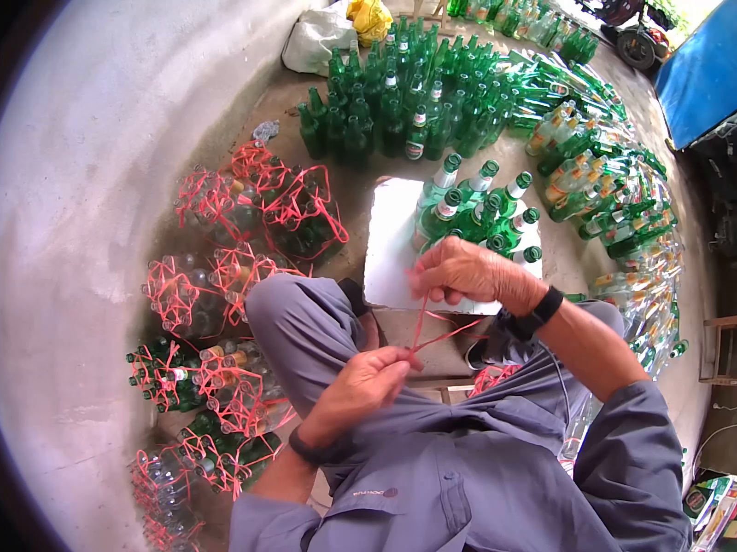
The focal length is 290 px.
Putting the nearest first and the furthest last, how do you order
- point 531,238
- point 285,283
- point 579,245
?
point 285,283 → point 531,238 → point 579,245

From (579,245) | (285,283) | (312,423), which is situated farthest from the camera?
(579,245)

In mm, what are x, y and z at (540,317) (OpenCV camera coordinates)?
(200, 50, 287)

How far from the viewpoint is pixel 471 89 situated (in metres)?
0.794

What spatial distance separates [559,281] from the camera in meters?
0.856

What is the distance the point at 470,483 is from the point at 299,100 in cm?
130.8

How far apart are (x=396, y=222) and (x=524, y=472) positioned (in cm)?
58.6

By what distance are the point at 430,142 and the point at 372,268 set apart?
0.502m

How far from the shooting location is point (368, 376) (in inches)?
11.99

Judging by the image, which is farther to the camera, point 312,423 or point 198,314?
point 198,314

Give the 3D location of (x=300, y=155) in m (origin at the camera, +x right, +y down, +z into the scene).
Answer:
(-0.268, -0.453, 0.991)

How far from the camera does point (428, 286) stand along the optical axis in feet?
1.138

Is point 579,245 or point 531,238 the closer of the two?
point 531,238

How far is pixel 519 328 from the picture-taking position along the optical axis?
0.320m

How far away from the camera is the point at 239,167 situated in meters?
0.934

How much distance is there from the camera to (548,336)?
0.285m

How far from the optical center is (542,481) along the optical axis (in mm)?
202

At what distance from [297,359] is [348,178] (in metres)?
0.794

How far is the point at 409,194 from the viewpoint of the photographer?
695 mm

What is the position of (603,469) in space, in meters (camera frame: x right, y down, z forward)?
(0.225, 0.198, 0.157)

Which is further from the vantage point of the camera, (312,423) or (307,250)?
(307,250)

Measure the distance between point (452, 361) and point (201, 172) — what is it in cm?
93.6

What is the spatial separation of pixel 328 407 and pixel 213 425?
56.6 centimetres
